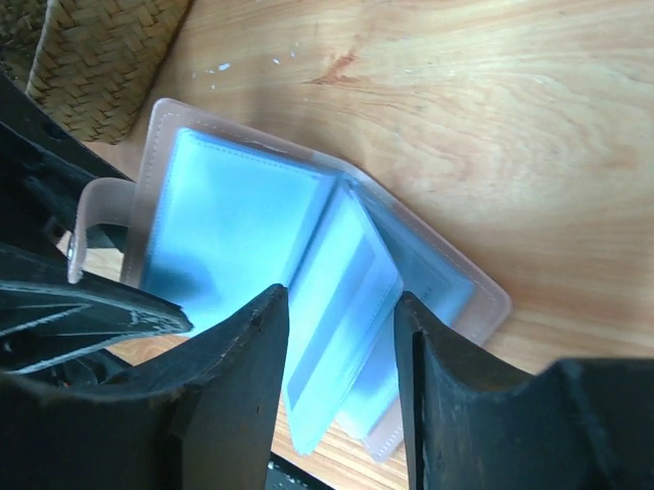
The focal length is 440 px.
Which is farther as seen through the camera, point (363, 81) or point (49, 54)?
point (49, 54)

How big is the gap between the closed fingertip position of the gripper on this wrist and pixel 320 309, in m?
0.024

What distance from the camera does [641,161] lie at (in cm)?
11.7

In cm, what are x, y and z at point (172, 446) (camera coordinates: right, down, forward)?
(-2.2, 2.9, 6.3)

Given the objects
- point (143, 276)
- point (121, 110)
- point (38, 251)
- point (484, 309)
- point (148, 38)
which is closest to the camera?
point (484, 309)

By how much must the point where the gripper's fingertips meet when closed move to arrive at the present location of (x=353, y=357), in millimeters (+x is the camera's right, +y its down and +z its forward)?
(5, 22, 1)

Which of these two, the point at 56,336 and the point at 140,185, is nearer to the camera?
the point at 140,185

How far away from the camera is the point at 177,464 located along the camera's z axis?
66 mm

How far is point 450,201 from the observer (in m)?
0.157

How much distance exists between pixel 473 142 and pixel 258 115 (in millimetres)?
111

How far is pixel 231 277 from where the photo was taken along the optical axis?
0.592ft

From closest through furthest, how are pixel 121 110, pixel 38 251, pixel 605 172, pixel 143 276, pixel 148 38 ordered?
pixel 605 172 → pixel 143 276 → pixel 38 251 → pixel 148 38 → pixel 121 110

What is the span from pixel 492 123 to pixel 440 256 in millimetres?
50

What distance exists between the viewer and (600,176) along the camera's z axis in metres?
0.124

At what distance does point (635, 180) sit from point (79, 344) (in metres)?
0.211

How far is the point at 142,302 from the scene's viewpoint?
17.0 cm

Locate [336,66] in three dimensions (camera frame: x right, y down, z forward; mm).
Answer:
(4, -73, 180)

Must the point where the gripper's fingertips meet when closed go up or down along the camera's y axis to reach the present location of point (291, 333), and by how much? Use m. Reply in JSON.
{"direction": "down", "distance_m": 0.020}

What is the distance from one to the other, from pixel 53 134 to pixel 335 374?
5.92 inches

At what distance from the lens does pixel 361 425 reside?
0.640ft

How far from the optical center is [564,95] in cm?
12.6

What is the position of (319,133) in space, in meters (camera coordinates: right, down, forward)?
(-0.003, -0.049, 0.192)

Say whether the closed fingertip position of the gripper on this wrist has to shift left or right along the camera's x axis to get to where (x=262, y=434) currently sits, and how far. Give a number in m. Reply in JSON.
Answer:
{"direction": "left", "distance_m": 0.022}

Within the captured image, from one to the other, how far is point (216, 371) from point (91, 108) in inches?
9.14

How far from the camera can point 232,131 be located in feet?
0.525

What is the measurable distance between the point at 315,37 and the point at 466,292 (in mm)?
122
